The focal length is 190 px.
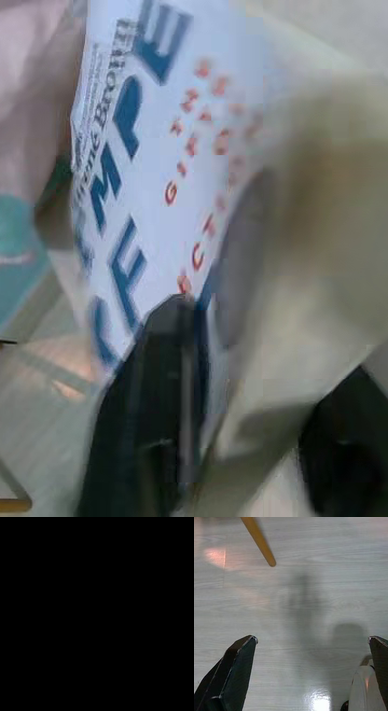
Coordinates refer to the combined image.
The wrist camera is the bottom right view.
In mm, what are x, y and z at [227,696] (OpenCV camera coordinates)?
(-24, 30, 70)

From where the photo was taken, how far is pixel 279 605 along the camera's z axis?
1.813ft

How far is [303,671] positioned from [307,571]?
0.280 metres

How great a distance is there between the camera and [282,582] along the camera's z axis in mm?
562

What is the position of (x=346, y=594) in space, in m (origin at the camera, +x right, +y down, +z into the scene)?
(0.154, -0.052, 0.520)

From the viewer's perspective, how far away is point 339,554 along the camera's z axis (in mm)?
539

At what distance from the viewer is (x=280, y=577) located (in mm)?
566

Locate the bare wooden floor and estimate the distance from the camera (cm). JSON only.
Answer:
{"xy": [304, 576], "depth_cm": 54.9}

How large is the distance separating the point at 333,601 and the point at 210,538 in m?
0.455

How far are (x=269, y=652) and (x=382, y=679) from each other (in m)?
0.464

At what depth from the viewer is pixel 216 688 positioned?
0.069 m

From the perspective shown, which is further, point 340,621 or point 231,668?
point 340,621

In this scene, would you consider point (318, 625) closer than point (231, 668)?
No

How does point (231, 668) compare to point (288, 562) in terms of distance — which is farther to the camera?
point (288, 562)

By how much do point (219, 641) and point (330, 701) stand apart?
353 millimetres

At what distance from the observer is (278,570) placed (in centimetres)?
57.2

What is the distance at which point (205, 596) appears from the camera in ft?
1.968

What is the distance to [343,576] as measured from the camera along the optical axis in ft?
1.729
